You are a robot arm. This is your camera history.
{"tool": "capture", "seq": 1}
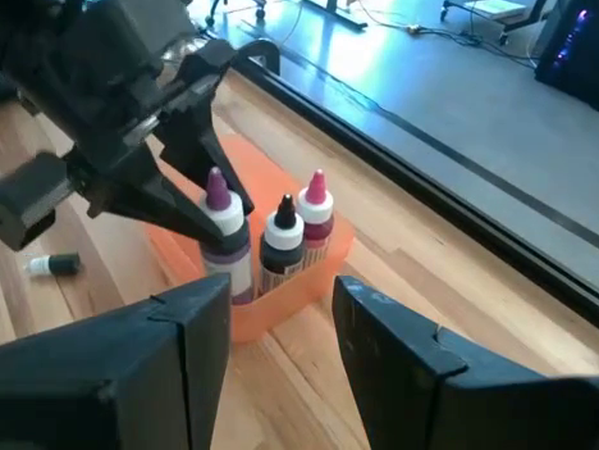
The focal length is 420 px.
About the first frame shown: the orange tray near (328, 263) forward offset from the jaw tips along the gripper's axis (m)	0.200
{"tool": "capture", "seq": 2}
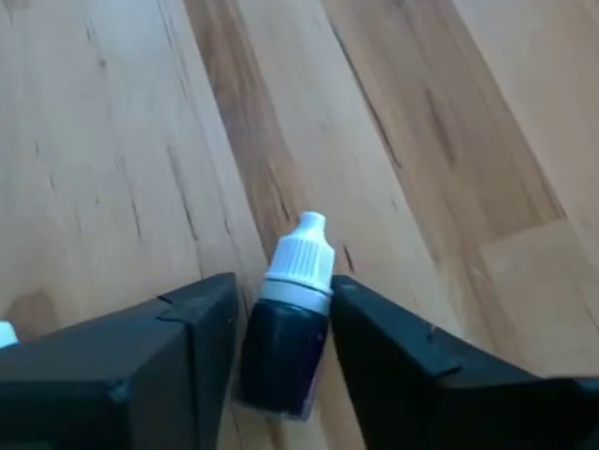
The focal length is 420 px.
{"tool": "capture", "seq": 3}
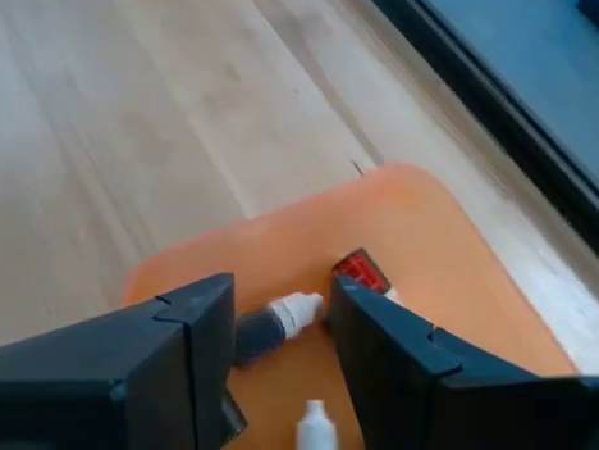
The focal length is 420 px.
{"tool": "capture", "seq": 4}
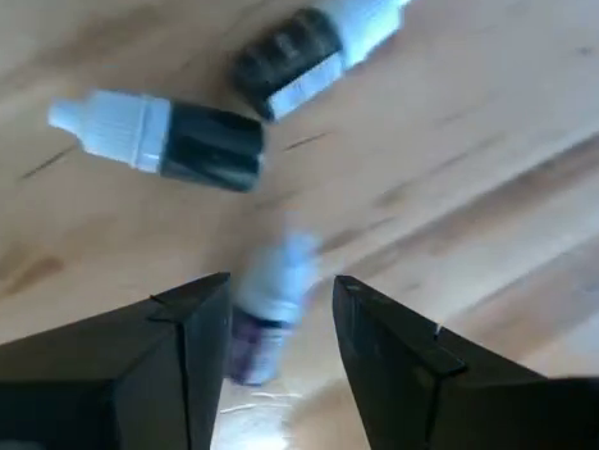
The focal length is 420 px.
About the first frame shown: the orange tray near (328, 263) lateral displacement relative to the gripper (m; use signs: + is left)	-0.052
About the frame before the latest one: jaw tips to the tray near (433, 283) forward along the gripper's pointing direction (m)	0.091
